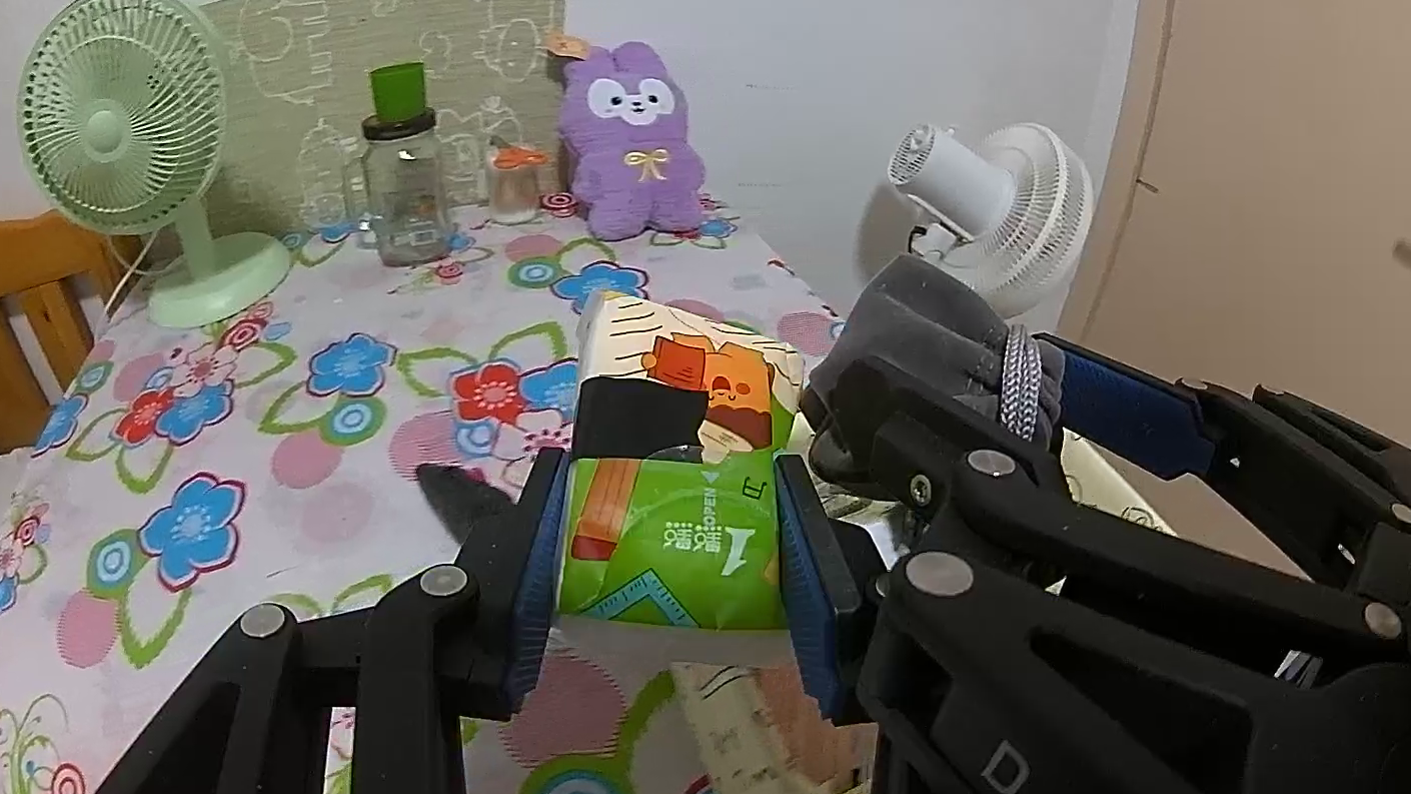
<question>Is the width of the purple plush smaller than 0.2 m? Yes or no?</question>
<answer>Yes</answer>
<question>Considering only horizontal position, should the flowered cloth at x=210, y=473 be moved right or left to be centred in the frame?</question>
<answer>Right</answer>
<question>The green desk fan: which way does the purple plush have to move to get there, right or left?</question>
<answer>Left</answer>
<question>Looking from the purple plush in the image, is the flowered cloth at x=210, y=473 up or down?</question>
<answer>Down</answer>
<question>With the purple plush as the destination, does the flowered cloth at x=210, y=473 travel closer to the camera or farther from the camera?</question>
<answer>Farther</answer>
